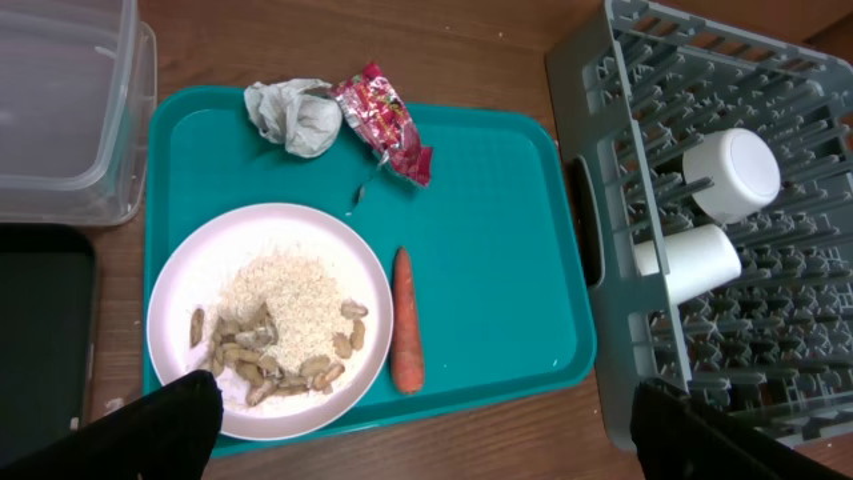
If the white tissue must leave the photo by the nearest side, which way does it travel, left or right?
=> left
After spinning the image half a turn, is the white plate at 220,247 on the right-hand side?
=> yes
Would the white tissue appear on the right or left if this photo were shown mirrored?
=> right
